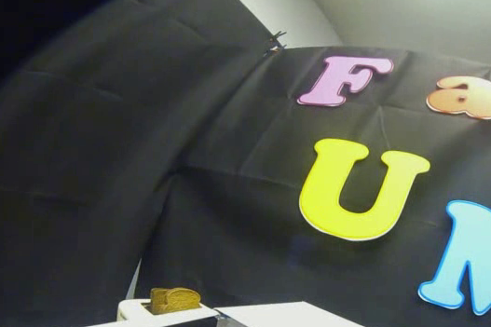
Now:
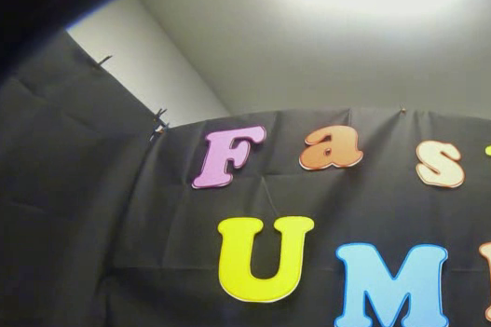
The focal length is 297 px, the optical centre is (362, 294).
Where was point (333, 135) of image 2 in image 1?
[470, 85]
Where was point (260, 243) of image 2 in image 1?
[359, 172]
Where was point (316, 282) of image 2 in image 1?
[412, 234]
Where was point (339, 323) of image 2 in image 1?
[425, 290]
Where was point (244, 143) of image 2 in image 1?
[366, 71]
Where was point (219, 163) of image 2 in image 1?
[333, 84]
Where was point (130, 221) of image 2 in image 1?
[218, 125]
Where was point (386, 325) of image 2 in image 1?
[477, 309]
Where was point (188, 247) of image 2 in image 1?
[274, 159]
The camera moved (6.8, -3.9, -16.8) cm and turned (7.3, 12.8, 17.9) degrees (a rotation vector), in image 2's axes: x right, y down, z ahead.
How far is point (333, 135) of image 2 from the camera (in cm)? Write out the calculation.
Match in image 1: (470, 85)
Lens distortion: too large to triangulate
Depth ≈ 100.6 cm
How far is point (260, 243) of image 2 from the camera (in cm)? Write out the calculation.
Match in image 1: (359, 172)
Lens distortion: too large to triangulate
Depth ≈ 93.9 cm
